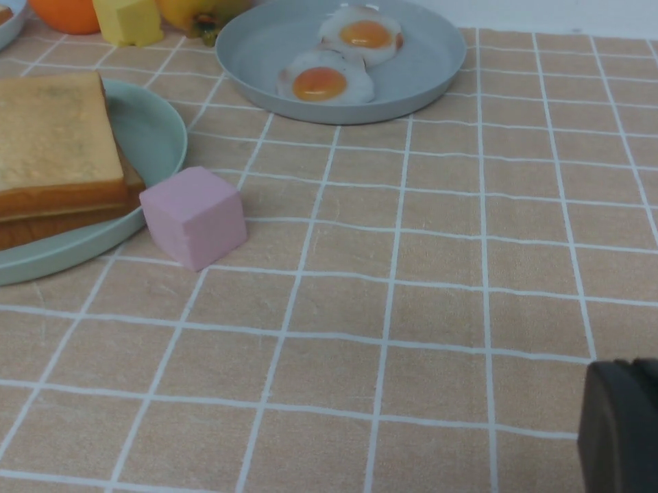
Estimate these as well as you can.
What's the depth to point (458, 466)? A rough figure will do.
24 centimetres
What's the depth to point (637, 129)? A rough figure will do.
42 centimetres
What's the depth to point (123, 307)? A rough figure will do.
31 centimetres
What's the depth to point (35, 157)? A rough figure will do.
33 centimetres
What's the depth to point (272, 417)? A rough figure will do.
26 centimetres
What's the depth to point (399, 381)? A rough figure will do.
27 centimetres
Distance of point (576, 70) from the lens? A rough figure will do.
48 centimetres
